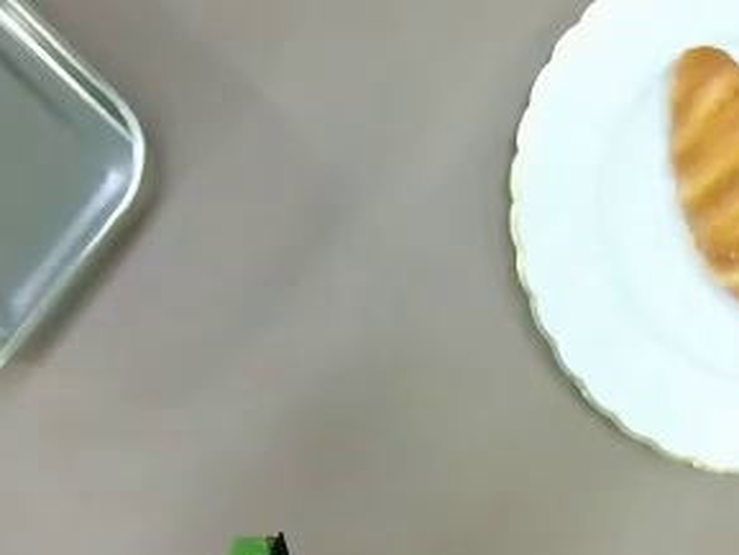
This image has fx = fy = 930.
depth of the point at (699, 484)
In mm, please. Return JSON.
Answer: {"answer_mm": 369}
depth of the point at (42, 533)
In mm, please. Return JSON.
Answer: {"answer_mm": 377}
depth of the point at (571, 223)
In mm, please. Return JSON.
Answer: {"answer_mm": 360}
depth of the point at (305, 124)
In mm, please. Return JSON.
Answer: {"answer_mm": 376}
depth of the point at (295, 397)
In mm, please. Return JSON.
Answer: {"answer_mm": 375}
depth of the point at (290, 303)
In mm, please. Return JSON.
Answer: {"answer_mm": 375}
